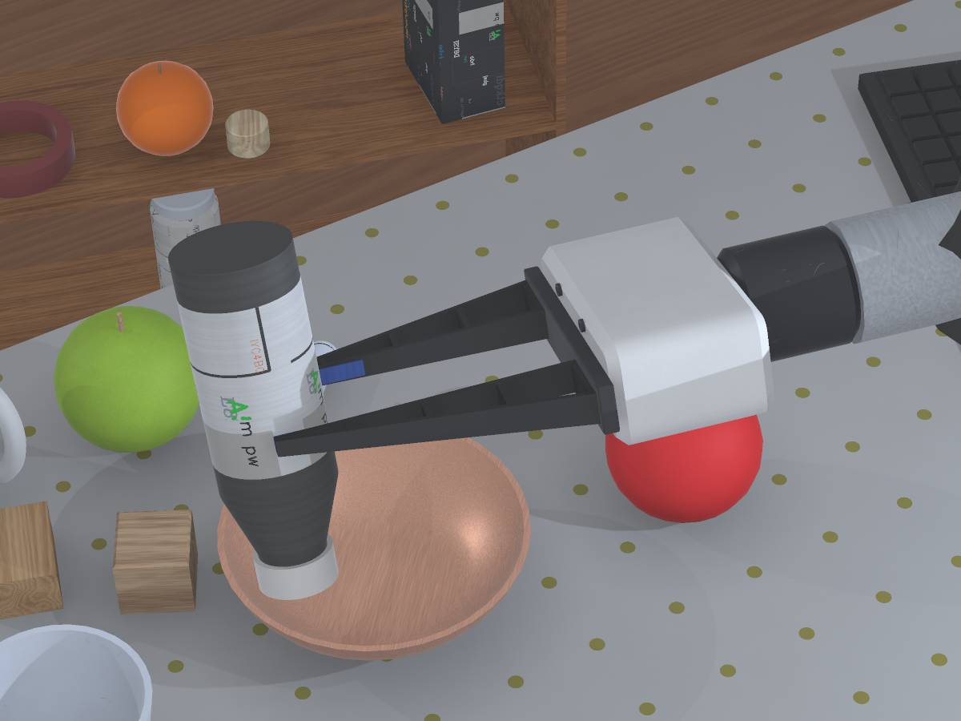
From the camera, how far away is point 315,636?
121.4cm

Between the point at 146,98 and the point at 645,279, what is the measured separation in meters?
1.38

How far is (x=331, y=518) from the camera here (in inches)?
49.91

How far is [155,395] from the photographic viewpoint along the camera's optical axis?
1268mm

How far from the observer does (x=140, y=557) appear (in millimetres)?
1216

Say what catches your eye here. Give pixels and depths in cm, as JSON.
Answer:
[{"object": "bottle", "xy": [259, 396], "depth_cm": 95.1}, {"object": "bowl", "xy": [400, 552], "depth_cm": 125.6}]

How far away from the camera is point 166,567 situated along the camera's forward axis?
3.984ft

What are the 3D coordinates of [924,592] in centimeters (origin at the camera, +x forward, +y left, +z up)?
(123.8, -20.2, -10.6)

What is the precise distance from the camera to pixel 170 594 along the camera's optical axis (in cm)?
122.7

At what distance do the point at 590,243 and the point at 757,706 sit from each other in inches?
10.68

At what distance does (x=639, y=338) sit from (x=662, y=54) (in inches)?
75.49

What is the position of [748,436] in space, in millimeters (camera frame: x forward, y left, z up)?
(1238, -122, -34)

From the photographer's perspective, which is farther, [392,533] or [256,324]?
[392,533]

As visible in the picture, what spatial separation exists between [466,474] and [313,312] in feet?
0.52

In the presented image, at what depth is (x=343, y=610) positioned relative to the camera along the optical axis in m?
1.23

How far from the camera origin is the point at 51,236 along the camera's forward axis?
2.65m

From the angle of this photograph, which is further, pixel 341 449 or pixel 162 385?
pixel 162 385

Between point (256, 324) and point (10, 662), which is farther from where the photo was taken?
point (10, 662)
